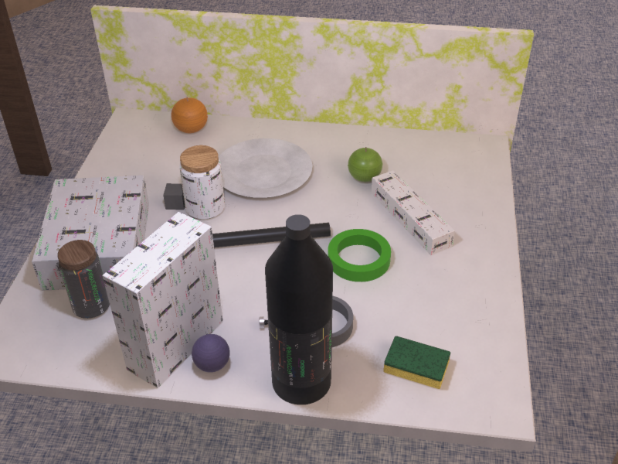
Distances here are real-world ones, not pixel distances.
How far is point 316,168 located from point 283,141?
9.8 cm

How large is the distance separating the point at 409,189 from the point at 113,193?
535mm

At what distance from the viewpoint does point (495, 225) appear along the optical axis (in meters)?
1.413

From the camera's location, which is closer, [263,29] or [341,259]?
[341,259]

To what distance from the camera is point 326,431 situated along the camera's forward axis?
76.43 inches

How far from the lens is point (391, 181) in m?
1.450

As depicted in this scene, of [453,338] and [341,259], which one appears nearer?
[453,338]

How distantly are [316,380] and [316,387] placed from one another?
0.018 metres

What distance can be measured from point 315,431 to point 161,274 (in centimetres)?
102.1

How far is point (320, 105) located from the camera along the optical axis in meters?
1.637

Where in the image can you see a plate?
[264, 168]

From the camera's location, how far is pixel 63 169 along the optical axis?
2.757 m

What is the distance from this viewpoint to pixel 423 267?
133.4 centimetres

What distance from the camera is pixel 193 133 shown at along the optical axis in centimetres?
163.9

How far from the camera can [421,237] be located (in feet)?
4.474

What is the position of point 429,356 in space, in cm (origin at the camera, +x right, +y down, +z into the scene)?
(17.9, 18.4, 115.7)

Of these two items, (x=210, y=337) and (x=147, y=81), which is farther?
(x=147, y=81)

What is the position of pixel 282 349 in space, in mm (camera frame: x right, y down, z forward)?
(-36, 158, 1052)
